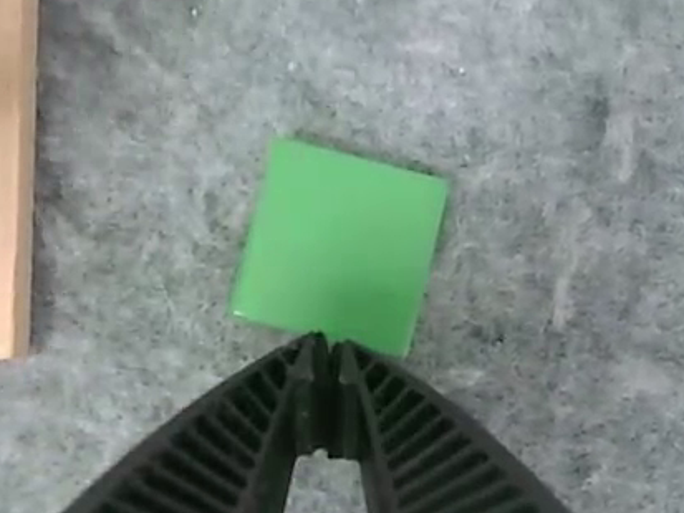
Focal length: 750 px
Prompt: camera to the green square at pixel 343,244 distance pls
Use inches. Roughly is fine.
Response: about 6 in

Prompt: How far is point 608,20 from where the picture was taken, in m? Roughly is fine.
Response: about 0.16 m

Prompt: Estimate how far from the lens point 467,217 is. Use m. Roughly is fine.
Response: about 0.15 m

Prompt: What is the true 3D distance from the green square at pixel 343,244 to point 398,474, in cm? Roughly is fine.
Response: about 6 cm

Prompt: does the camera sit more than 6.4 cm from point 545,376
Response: yes

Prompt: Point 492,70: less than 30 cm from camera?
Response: yes

